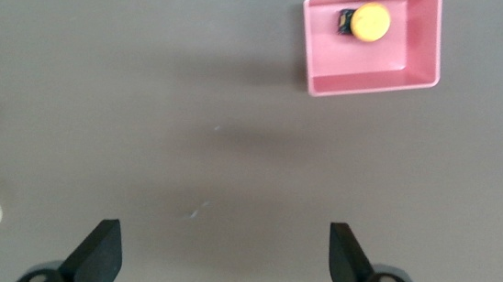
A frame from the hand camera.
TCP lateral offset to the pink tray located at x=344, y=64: 133 millimeters to the right
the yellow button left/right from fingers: 136 millimeters to the right
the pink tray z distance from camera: 456 millimeters
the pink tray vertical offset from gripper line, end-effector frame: 74 millimeters up
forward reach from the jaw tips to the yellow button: 216 millimeters
